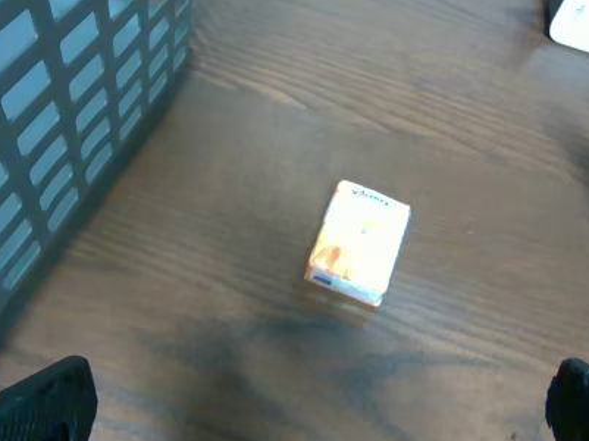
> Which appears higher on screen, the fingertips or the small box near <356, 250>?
the small box near <356, 250>
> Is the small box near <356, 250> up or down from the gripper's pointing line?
down
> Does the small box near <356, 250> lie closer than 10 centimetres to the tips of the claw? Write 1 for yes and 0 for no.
0
